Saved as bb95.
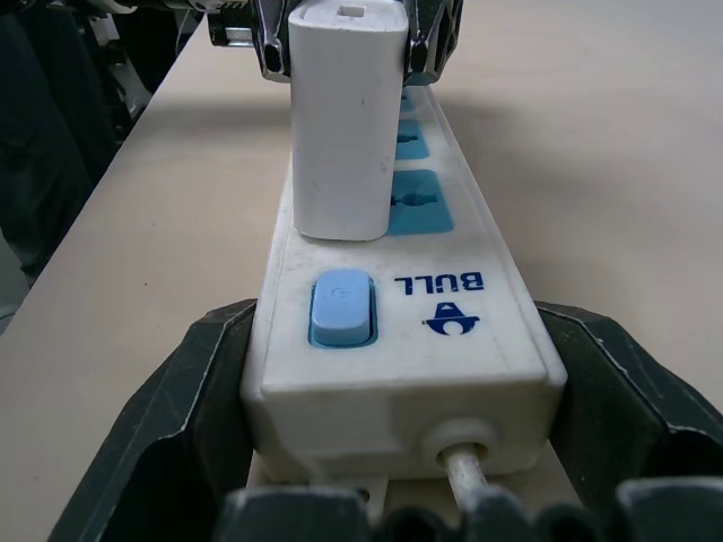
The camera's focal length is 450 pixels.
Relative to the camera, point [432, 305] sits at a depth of 8.4 centimeters.
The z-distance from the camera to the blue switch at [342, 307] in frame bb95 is 8.0 centimeters.
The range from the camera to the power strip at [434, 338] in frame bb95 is 7.8 centimeters.
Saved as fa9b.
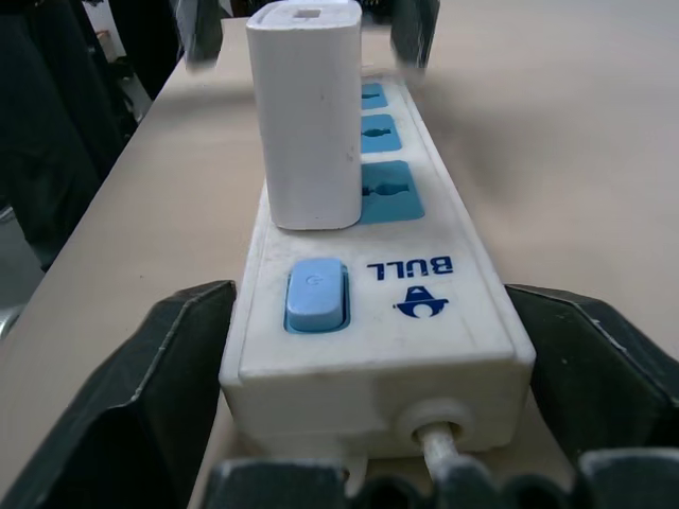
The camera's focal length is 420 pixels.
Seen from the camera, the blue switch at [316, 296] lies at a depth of 7.9 centimeters.
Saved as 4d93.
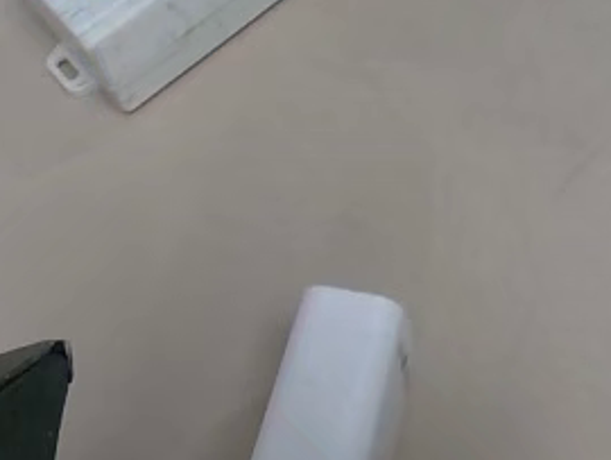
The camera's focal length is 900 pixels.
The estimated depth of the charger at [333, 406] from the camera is 16.8 centimeters.
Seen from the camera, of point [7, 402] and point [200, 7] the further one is point [200, 7].
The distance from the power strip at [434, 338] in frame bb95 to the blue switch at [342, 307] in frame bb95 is 1.7 centimeters.
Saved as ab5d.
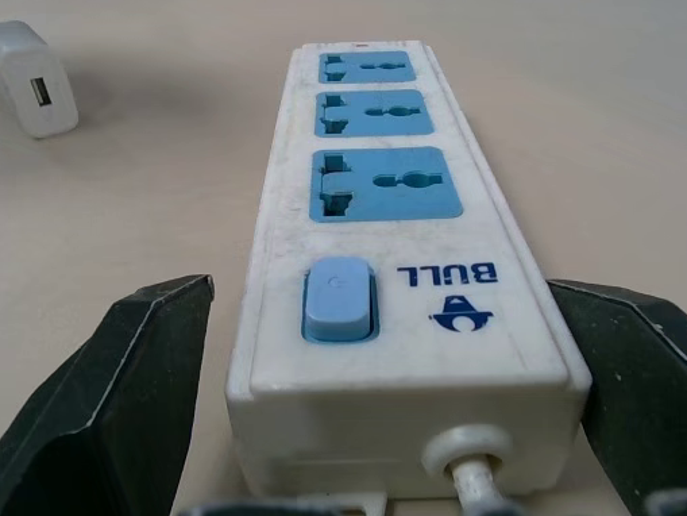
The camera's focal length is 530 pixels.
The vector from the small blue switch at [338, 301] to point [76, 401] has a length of 3.9 centimeters.
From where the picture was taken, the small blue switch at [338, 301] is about 8.4 centimeters away.
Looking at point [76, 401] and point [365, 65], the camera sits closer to point [76, 401].
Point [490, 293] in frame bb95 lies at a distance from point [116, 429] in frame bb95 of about 6.6 centimeters.
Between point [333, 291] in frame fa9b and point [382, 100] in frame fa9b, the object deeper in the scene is point [382, 100] in frame fa9b.
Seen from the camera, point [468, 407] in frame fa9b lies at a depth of 7.7 centimeters.
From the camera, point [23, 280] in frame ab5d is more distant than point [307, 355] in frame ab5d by 7.5 centimeters.
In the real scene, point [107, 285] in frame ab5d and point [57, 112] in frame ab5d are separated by 11.1 centimeters, point to point.
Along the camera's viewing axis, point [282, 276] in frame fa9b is 9.0 centimeters out.
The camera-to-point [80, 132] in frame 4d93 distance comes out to 25.4 centimeters.
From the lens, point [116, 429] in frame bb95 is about 6.0 centimeters away.
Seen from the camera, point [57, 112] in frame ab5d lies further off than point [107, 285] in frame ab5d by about 6.8 centimeters.
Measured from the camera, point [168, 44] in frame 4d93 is 25.5 centimeters away.
